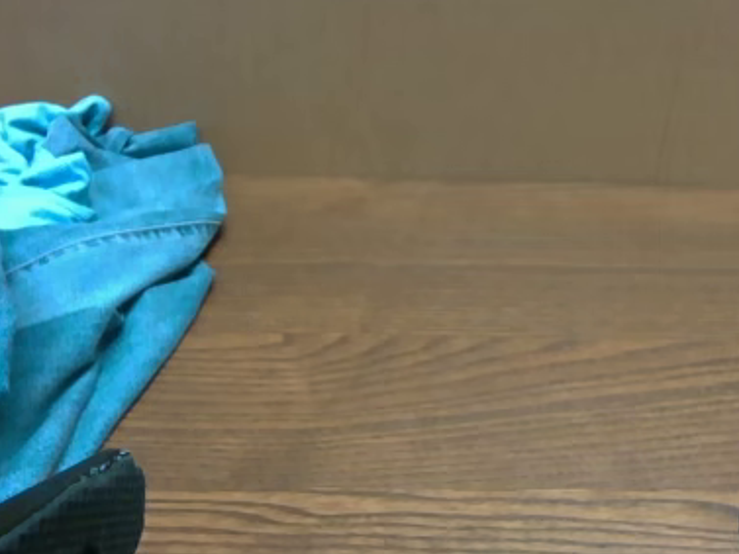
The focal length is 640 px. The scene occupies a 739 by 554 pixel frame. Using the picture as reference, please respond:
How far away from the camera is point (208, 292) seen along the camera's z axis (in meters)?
0.451

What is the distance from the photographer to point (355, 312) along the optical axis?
424 millimetres

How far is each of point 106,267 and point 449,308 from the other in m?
0.212

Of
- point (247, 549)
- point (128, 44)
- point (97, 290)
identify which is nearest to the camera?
point (247, 549)

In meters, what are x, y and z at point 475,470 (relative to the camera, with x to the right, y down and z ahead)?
(0.052, 0.094, 0.308)

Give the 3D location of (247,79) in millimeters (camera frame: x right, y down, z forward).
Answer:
(-106, -176, 579)

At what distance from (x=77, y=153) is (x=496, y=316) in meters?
0.320

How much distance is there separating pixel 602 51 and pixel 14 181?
18.60 inches

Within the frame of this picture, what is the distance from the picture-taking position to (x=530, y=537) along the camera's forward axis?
10.79 inches

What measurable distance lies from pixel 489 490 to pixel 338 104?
39.4cm

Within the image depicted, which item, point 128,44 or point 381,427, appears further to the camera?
point 128,44

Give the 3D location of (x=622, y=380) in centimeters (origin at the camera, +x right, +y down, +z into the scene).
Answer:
(14.7, 6.1, 35.6)

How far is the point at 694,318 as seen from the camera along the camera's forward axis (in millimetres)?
406

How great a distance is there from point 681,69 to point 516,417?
0.388m

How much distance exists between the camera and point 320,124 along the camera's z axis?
0.595 meters

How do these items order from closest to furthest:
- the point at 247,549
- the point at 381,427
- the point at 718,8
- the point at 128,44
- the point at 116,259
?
the point at 247,549 < the point at 381,427 < the point at 116,259 < the point at 718,8 < the point at 128,44

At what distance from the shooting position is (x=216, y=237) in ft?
1.698

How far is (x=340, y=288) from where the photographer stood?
1.479 ft

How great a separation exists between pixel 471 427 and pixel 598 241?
236mm

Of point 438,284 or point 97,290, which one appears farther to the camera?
point 438,284

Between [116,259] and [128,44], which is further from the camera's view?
[128,44]

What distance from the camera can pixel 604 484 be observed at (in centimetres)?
29.5

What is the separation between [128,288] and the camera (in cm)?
39.2
